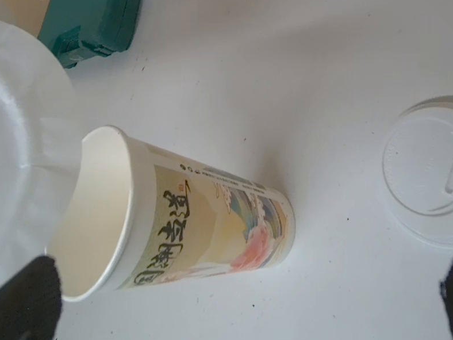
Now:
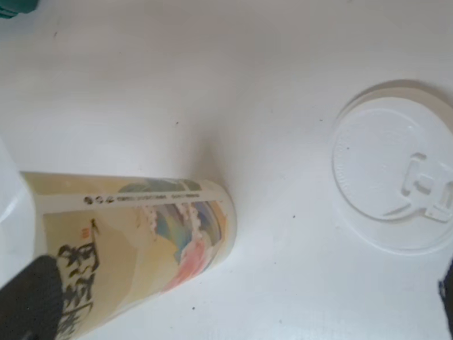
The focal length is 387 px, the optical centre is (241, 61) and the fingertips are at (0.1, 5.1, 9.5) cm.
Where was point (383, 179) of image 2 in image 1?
[429, 179]
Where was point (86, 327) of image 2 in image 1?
[173, 269]
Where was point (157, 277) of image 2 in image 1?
[229, 246]
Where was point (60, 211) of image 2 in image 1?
[164, 167]
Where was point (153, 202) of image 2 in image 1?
[228, 185]
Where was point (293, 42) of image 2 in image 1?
[349, 68]
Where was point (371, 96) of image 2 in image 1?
[418, 108]
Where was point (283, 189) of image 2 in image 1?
[337, 193]
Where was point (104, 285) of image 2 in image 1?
[191, 233]
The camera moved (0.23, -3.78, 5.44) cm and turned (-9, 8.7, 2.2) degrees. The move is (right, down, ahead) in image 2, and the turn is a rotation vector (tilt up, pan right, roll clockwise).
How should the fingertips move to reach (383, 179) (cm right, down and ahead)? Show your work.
Same point in image 1: (429, 179)
Lens distortion: small
With the camera's turn undone = (429, 179) rotated by (9, -8.7, -2.2) degrees = (359, 105)
Disparity in y = 105 - 179 = -74 px
Pixels from centre = 105 - 61 = 44 px
Depth = (focal length * move down - pixels from centre * move ahead) / disparity = (387 * (-3.78) - 44 * 5.44) / (-74) = (-1462.86 - 239.36) / (-74) = -1702.22 / (-74) = 23.0 cm
Right of the camera: about 8.5 cm
Down from the camera: about 6.5 cm
Offset = (right, down, depth) - fingertips = (8.5, 6.5, 23.0) - (0.1, 5.1, 9.5) = (8.4, 1.4, 13.5) cm
Between the fingers? no
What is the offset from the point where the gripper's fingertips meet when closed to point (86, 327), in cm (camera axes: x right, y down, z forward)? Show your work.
Same point in image 1: (173, 269)
Lens distortion: small
With the camera's turn undone = (173, 269) rotated by (9, -8.7, -2.2) degrees = (124, 205)
Disparity in y = 205 - 327 = -122 px
Pixels from centre = 205 - 61 = 144 px
Depth = (focal length * move down - pixels from centre * move ahead) / disparity = (387 * (-3.78) - 144 * 5.44) / (-122) = (-1462.86 - 783.36) / (-122) = -2246.22 / (-122) = 18.4 cm
Right of the camera: about -7.4 cm
Down from the camera: about 11.8 cm
Offset = (right, down, depth) - fingertips = (-7.4, 11.8, 18.4) - (0.1, 5.1, 9.5) = (-7.5, 6.7, 8.9) cm
Between the fingers? no
